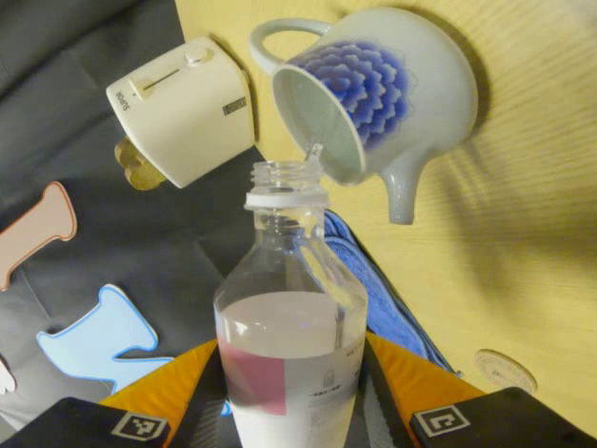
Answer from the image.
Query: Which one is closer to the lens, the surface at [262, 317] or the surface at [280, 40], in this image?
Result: the surface at [262, 317]
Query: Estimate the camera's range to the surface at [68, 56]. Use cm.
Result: 42.1 cm
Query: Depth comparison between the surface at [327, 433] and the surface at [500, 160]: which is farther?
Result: the surface at [500, 160]
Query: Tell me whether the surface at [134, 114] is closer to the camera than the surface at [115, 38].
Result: yes
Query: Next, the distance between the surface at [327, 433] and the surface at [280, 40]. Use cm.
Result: 27.8 cm
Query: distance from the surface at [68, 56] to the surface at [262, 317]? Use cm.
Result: 73.6 cm
